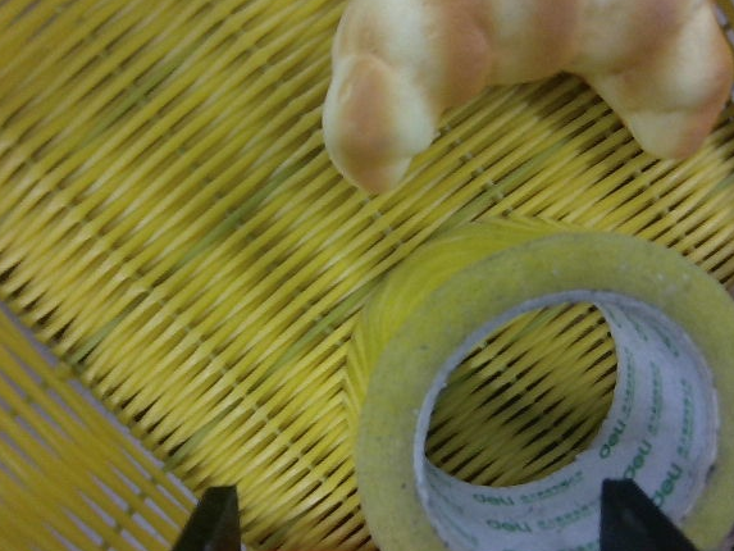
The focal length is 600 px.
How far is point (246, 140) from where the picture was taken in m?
0.175

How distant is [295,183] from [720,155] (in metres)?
0.135

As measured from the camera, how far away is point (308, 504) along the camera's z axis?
195mm

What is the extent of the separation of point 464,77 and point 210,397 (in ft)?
0.395

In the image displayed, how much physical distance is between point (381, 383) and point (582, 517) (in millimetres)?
85

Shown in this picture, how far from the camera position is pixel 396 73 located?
0.479 ft

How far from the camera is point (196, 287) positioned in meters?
0.180

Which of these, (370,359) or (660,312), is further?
(370,359)

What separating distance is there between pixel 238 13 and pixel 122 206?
0.065 meters

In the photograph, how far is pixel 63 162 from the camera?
0.562 feet

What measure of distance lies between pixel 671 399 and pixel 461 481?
72mm

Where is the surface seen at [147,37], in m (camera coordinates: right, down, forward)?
(-0.061, -0.066, 0.167)

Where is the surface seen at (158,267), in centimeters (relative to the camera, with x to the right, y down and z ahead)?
(-6.2, -0.2, 17.8)

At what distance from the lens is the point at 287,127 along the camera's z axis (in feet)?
0.576

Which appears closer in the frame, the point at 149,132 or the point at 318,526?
the point at 149,132

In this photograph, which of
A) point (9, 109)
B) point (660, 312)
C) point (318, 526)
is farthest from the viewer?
point (318, 526)

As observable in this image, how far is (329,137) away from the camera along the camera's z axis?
6.16 inches

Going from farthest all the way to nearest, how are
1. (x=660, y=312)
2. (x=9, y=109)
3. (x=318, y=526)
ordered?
(x=318, y=526), (x=9, y=109), (x=660, y=312)

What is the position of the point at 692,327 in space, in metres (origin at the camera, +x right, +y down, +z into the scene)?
(0.081, 0.013, 0.148)

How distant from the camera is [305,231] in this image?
18.2 cm

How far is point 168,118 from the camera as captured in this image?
171mm

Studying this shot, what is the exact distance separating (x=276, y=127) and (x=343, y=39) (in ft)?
0.113
